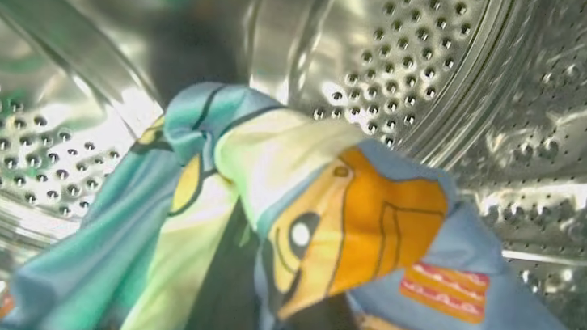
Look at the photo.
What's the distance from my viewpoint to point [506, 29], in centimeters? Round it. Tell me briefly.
The camera sees point [506, 29] at a depth of 30 centimeters.
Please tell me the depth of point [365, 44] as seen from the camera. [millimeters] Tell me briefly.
Point [365, 44] is at a depth of 302 millimeters.
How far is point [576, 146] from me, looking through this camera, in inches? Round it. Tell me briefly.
The camera is separated from point [576, 146] by 10 inches.
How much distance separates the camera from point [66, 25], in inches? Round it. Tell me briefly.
Point [66, 25] lies at roughly 10 inches from the camera.
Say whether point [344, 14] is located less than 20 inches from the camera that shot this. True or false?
true
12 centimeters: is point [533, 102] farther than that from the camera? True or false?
true
